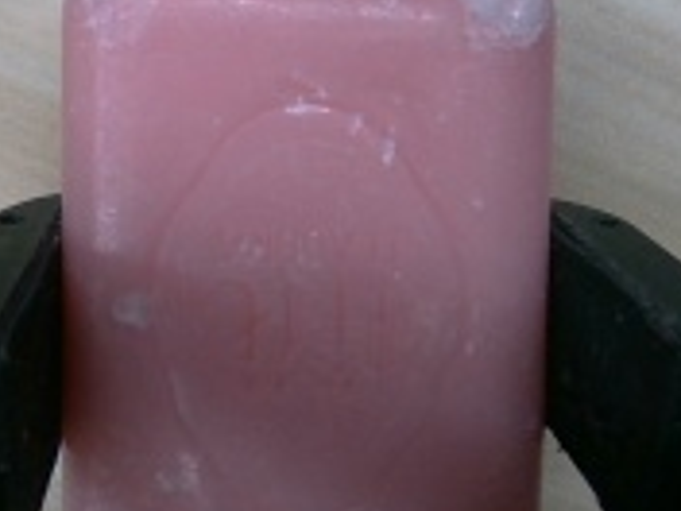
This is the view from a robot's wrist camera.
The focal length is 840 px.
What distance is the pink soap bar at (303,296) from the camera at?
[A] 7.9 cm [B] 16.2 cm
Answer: [A]
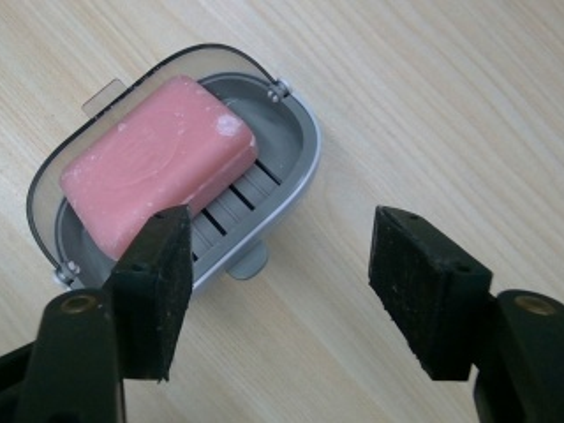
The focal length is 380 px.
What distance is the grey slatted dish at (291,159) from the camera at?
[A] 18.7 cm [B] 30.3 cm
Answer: [A]
